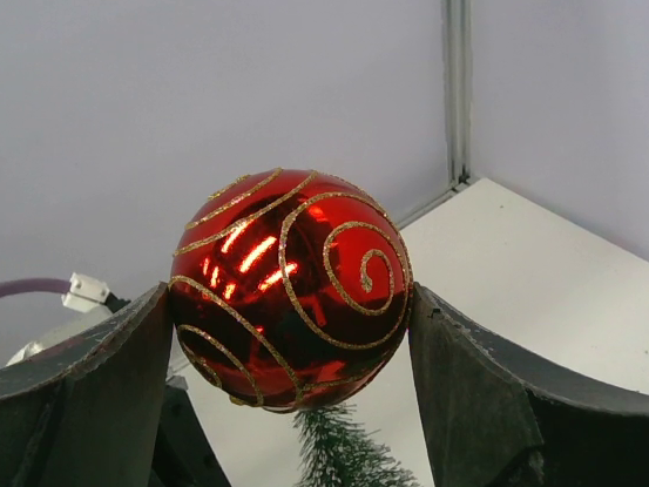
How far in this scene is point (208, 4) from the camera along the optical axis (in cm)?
51.4

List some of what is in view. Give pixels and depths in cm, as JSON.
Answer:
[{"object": "red ball", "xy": [290, 290], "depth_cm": 11.6}]

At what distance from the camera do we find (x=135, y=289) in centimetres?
65.5

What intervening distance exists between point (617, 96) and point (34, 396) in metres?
0.692

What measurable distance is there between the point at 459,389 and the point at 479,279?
62.8cm

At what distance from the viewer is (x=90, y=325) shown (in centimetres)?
20.6

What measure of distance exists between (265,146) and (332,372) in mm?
563

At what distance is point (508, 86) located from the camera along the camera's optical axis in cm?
71.4

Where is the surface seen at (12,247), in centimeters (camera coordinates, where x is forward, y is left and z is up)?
(53.1, 37.4, -0.4)

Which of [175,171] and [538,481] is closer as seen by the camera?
[538,481]

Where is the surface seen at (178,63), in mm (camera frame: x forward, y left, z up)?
(530, 171, 212)

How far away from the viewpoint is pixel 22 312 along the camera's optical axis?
582 millimetres

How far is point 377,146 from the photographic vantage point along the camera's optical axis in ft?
2.522

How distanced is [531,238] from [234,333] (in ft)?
2.327

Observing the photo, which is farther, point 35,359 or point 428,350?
point 428,350

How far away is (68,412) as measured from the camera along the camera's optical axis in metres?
0.074

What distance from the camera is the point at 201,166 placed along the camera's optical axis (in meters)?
0.613

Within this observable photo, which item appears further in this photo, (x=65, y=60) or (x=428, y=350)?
(x=65, y=60)
